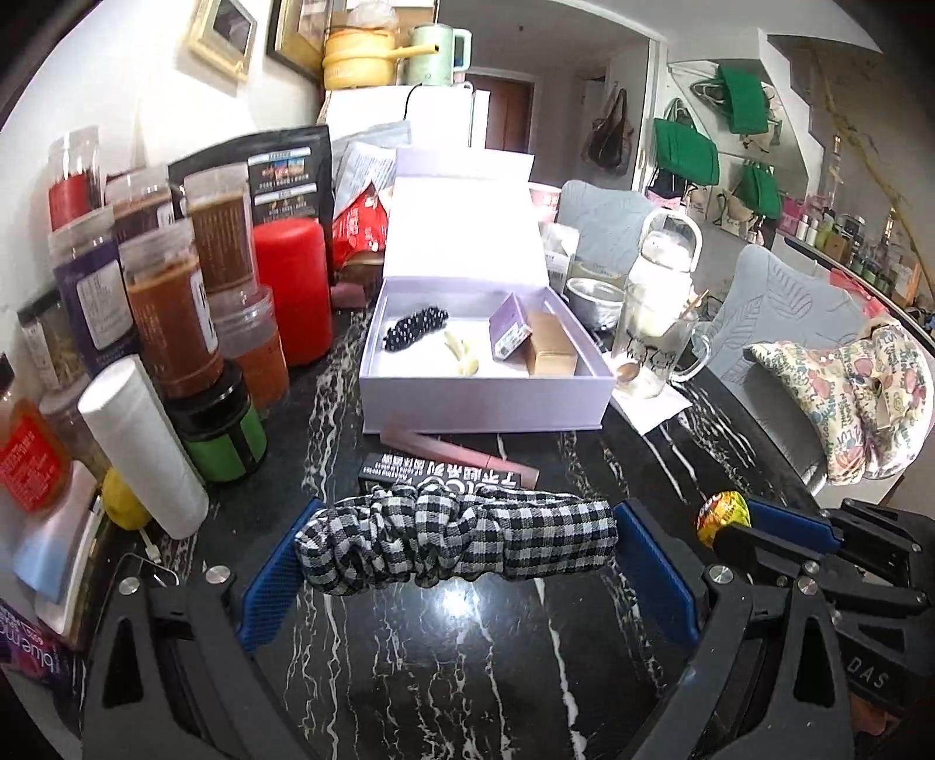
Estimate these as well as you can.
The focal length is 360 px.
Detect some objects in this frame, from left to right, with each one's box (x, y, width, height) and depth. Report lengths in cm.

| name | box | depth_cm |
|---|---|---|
| green black jar | [165, 361, 102, 122] | 21.5 |
| red cylindrical container | [254, 218, 79, 149] | 29.7 |
| black toothpaste box | [358, 453, 163, 41] | 25.0 |
| white storage box | [359, 148, 256, 285] | 47.0 |
| pink tube | [380, 430, 159, 59] | 28.6 |
| black hair tie | [384, 306, 65, 46] | 40.4 |
| small purple box | [489, 293, 43, 67] | 39.6 |
| small brown box | [525, 312, 53, 64] | 35.3 |
| clear glass mug | [610, 286, 101, 113] | 32.1 |

